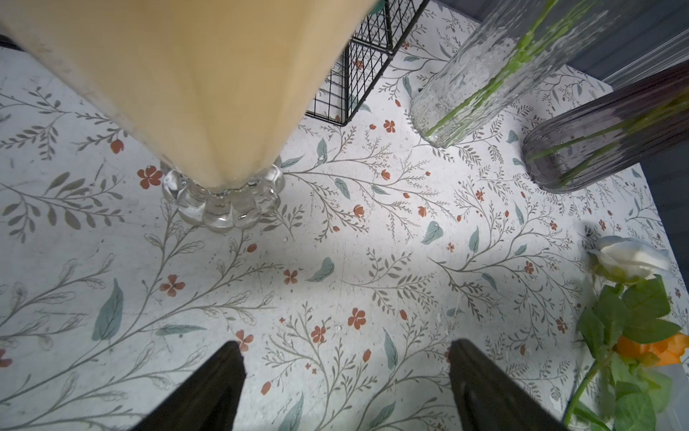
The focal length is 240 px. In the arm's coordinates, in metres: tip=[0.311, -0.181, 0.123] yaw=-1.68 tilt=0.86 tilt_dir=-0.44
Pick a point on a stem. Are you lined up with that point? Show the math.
Stem: pixel (599, 365)
Spot straight below the gripper: (295, 327)
Gap right in the image ≈ 0.344 m
Gap up in the image ≈ -0.046 m
Image right, in the arm's axes = (cos(yaw), sin(yaw)) = (cos(-1.68), sin(-1.68)) = (-0.109, -0.994)
Image up, in the arm's axes = (-sin(yaw), cos(yaw)) = (0.994, -0.109)
Move = gap right · image right + gap up · image up = 0.344 · (-0.109, -0.994) + (-0.046) · (0.994, -0.109) = (-0.083, -0.337) m
Target = tip + move = (0.311, -0.181) + (-0.083, -0.337) = (0.228, -0.518) m
Distance to move = √((-0.083)² + (-0.337)²) = 0.347 m
Lined up (within 0.02 m)? 0.347 ≥ 0.02, so no
